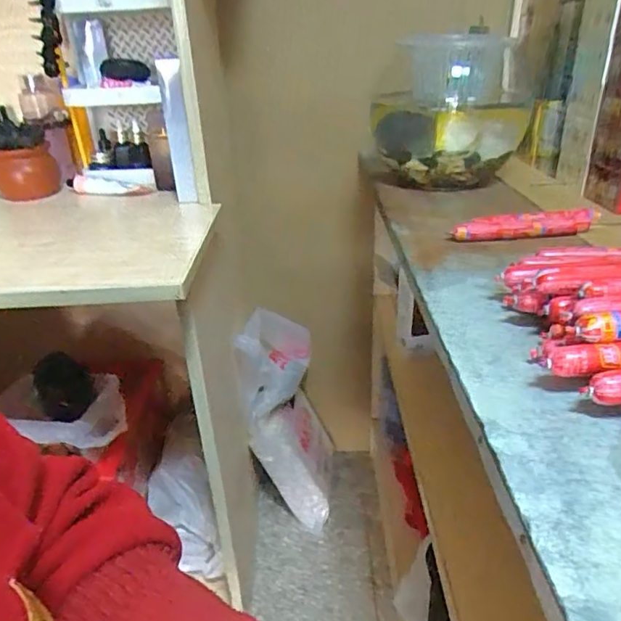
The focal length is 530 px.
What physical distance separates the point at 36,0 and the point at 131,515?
2.631 feet

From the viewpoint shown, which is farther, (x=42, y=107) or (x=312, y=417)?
(x=312, y=417)

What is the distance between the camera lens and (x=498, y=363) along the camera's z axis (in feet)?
1.253

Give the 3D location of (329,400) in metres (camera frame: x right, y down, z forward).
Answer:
(0.049, 0.234, 1.360)

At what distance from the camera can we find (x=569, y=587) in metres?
0.222

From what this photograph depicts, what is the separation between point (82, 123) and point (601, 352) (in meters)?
0.901

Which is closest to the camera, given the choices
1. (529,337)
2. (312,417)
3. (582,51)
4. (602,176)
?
(529,337)

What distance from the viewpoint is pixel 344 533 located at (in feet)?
4.072

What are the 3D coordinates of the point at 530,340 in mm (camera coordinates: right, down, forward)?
(167, 23, 402)

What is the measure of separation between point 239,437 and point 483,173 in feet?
2.226

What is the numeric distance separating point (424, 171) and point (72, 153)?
0.606m

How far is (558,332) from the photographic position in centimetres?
38.9

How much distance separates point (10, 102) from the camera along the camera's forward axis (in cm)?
94.0

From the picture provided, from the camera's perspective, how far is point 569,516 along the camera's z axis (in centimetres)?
25.6

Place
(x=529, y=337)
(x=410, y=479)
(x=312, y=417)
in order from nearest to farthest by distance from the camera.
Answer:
(x=529, y=337)
(x=410, y=479)
(x=312, y=417)

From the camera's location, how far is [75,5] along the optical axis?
2.643 feet

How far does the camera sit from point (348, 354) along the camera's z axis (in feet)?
4.028

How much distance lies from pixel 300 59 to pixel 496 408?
83.8cm

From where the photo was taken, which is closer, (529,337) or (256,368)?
(529,337)

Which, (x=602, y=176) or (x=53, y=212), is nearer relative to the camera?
(x=602, y=176)

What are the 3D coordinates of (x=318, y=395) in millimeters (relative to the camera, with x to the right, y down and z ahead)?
(20, 221, 1365)

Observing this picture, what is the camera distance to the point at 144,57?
923mm

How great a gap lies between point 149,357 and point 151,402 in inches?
4.40
